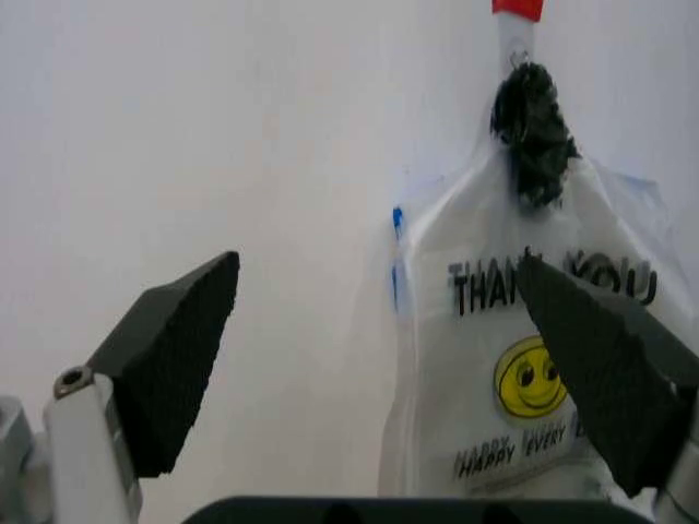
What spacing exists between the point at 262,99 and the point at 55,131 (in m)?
0.205

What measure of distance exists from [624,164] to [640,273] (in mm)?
114

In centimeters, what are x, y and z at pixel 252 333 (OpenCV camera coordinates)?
(-10.3, 5.8, 39.3)

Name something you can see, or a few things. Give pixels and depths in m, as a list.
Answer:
- bag (513, 372): 0.378 m

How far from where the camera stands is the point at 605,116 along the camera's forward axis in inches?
16.11

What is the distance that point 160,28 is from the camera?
34.9 cm

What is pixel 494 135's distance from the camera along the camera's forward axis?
37.7 cm

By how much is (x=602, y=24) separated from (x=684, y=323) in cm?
25.9

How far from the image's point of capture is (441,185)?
0.398 metres

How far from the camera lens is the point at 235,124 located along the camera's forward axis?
367mm

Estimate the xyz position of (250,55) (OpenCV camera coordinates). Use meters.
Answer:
(-0.097, -0.160, 0.361)

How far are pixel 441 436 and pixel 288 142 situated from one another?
0.273 metres

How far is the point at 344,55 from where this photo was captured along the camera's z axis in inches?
14.64

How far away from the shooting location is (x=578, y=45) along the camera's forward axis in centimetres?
39.7

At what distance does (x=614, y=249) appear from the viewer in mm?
372
